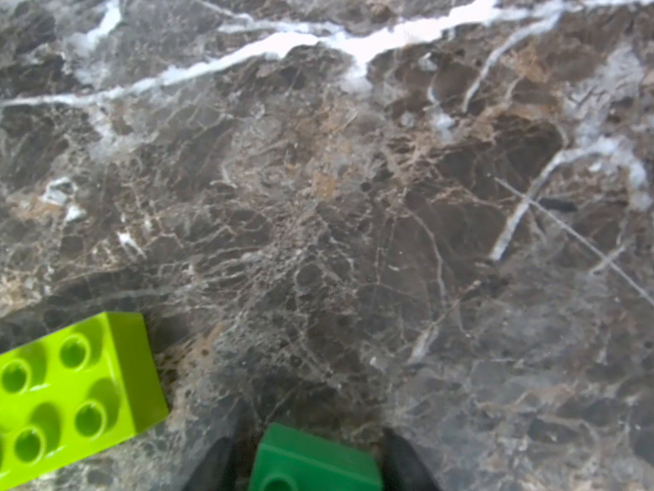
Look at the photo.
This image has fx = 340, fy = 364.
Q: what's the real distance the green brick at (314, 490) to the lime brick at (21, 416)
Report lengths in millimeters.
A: 79mm.
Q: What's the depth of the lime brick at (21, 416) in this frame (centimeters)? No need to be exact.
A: 8cm.
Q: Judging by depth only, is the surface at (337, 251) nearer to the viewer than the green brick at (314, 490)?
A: No.
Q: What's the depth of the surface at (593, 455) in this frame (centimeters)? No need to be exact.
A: 10cm.
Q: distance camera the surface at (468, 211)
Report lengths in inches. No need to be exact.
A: 4in.
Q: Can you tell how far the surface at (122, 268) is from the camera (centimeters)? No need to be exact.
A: 11cm.
